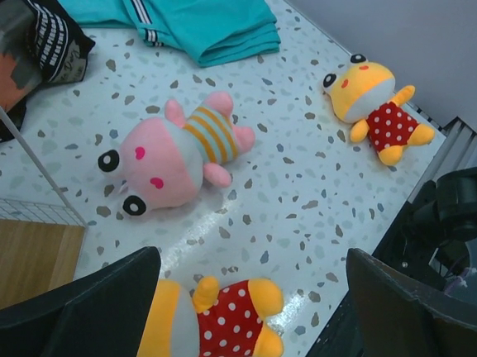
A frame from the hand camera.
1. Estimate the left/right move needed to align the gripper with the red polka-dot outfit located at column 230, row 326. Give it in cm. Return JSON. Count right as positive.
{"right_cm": -3.4}
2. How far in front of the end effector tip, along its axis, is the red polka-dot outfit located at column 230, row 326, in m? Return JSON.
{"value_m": 0.048}
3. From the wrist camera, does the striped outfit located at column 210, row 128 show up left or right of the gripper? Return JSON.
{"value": "left"}
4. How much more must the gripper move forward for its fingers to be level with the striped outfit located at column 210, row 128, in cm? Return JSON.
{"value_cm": 27.9}
